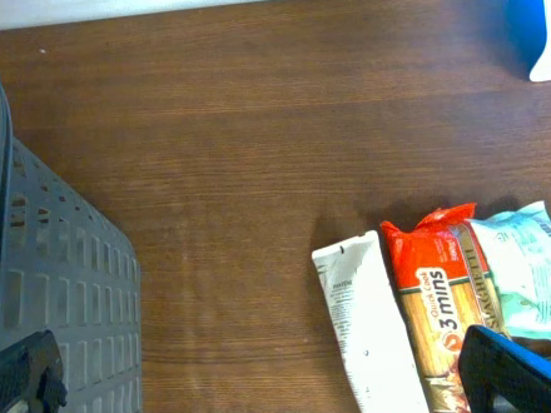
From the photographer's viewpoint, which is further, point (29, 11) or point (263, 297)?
point (29, 11)

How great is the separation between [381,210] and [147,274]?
0.828 ft

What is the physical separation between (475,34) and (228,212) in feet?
1.13

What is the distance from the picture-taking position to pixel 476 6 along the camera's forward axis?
0.48 m

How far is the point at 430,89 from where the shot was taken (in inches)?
17.88

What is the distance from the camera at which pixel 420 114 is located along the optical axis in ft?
1.47

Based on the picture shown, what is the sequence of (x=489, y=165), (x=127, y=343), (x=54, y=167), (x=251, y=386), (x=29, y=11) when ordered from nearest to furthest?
1. (x=127, y=343)
2. (x=251, y=386)
3. (x=489, y=165)
4. (x=54, y=167)
5. (x=29, y=11)

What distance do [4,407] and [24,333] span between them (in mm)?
130

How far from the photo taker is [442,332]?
356 millimetres

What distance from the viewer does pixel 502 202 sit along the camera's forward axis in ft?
1.36

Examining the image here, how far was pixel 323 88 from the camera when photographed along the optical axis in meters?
0.46

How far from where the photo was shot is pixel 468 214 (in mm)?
397

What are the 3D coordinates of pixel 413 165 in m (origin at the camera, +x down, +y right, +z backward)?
(-0.043, 0.145, -0.432)

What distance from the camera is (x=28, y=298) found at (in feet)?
0.64

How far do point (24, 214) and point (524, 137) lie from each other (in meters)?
0.46

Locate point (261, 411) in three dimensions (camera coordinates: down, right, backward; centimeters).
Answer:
(19.3, -1.4, -38.1)

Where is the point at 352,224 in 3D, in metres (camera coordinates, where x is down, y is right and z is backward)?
(0.019, 0.079, -0.421)

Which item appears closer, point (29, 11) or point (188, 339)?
point (188, 339)

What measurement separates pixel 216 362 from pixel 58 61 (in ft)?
1.35

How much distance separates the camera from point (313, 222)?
1.392ft

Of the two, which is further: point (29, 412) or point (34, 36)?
point (34, 36)

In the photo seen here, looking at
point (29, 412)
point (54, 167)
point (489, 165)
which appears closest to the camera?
point (29, 412)

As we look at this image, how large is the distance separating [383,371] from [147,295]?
0.24 meters
